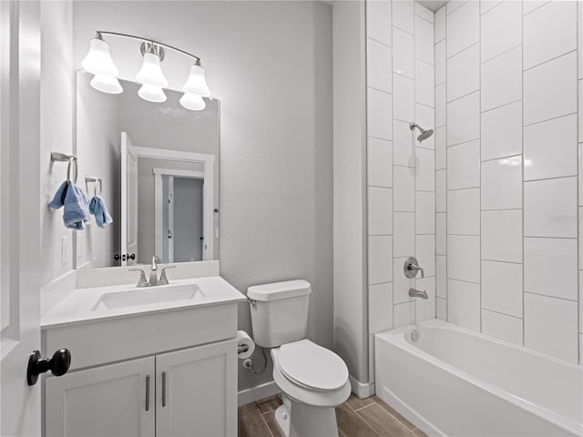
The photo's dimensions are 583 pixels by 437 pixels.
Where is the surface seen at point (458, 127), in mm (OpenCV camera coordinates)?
(1179, -639, 1999)

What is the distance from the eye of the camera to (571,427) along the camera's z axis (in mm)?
1031

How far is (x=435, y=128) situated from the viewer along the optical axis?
216 centimetres

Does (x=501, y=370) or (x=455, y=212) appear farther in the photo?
(x=455, y=212)

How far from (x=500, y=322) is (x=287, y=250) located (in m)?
1.40

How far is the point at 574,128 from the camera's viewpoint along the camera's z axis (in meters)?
1.43

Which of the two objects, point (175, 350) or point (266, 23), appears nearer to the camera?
point (175, 350)

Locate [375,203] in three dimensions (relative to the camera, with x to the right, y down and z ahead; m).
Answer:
(0.55, -0.10, 1.86)

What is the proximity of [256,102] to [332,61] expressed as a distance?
72 cm

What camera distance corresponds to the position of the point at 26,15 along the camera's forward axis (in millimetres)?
564

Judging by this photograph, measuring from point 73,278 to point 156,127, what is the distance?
0.87 meters

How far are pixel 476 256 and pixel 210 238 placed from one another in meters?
1.73

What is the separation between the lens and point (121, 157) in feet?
4.91

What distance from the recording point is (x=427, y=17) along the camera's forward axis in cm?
213

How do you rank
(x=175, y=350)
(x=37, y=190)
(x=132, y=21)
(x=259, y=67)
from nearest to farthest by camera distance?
(x=37, y=190) → (x=175, y=350) → (x=132, y=21) → (x=259, y=67)

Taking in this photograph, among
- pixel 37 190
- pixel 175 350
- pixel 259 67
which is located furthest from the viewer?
pixel 259 67

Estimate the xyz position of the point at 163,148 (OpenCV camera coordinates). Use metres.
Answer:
(-0.72, -0.39, 1.59)

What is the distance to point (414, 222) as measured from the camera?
2.03 metres

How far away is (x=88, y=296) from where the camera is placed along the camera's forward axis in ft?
4.22

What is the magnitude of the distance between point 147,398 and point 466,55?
2674 mm

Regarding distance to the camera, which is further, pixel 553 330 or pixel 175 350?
pixel 553 330

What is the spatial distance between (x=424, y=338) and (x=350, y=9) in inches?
90.8

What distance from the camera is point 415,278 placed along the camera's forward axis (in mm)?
2045
